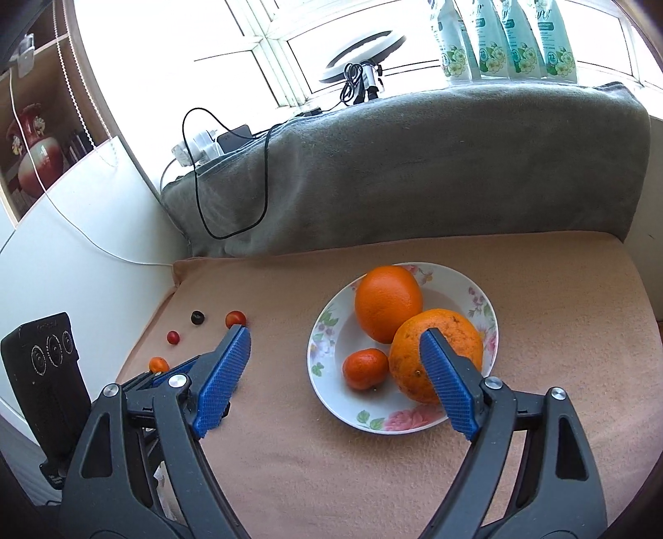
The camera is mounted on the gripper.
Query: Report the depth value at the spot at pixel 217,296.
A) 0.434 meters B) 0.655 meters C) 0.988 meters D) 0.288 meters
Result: A) 0.434 meters
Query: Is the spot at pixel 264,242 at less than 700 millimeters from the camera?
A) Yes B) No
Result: A) Yes
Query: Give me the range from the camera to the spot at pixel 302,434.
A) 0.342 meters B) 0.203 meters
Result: B) 0.203 meters
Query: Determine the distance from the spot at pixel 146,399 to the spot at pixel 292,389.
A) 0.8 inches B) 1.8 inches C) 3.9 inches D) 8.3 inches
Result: D) 8.3 inches
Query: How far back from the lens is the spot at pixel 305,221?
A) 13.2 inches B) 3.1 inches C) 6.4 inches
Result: A) 13.2 inches
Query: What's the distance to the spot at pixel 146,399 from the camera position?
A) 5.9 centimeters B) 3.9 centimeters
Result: A) 5.9 centimeters
